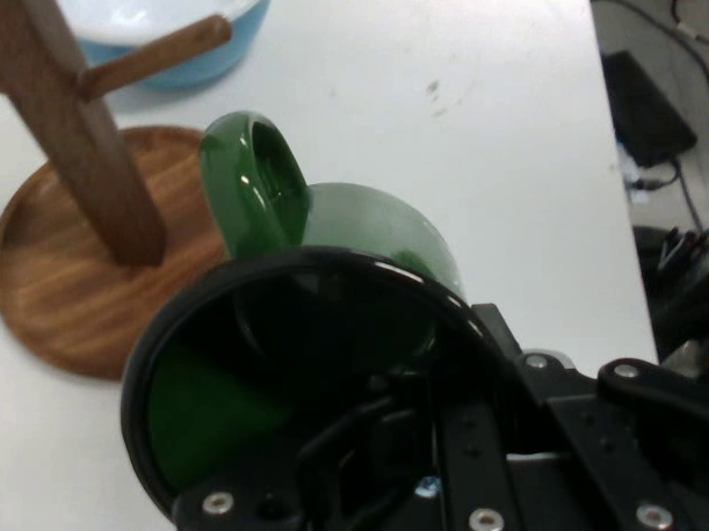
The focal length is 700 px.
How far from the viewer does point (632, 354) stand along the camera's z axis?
1.182 feet

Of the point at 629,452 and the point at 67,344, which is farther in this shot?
the point at 67,344

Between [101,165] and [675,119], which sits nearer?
[101,165]

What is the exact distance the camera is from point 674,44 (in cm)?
118.9

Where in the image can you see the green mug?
(368, 234)

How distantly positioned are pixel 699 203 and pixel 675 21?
37.3 centimetres

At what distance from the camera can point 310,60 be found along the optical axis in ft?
1.430

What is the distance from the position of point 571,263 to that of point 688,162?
32.04 inches

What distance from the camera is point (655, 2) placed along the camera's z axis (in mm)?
1231

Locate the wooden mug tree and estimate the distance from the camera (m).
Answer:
(72, 135), 0.256 m

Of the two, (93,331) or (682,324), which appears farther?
(682,324)

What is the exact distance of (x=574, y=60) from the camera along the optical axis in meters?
0.447

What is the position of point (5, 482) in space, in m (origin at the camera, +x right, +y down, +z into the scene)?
(-0.155, 0.097, 0.315)

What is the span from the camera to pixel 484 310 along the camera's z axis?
184 mm

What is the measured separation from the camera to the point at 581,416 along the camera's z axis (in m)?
0.122

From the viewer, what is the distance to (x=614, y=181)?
1.337 feet

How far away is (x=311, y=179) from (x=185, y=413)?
0.241m

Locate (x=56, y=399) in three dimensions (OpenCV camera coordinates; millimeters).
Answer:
(-139, 63, 332)

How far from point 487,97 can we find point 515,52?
42 millimetres
